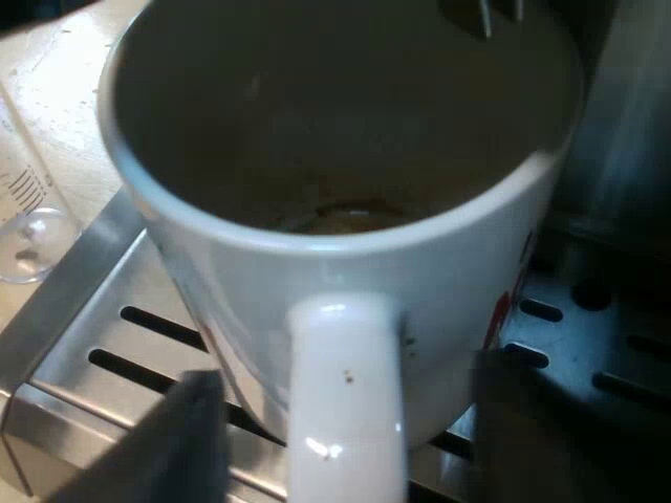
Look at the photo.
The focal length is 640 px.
range to the mug at (419, 272) ... 99 millimeters
the point at (384, 442) z distance from camera ... 88 millimeters
the point at (9, 379) farther than the point at (547, 52) by ... 67 millimeters
dist the mug at (419, 272) to the point at (9, 379) ... 143 millimeters
